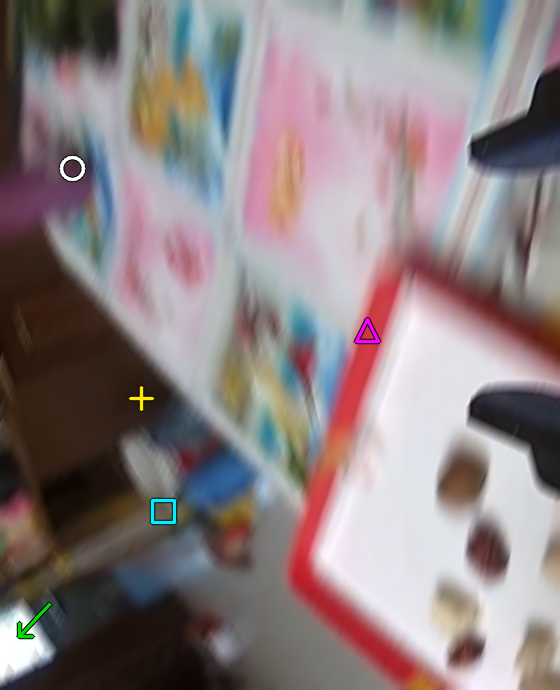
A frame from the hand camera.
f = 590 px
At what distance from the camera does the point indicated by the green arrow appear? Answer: Maybe 4.5 meters.
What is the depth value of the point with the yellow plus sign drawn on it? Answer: It's 1.8 meters away.
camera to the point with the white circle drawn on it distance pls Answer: 0.5 meters or so.
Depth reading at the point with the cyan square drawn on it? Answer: I'd say 2.2 meters.
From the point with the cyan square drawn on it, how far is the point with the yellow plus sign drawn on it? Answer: Roughly 0.6 meters.
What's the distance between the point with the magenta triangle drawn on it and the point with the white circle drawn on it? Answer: Just about 0.4 meters.
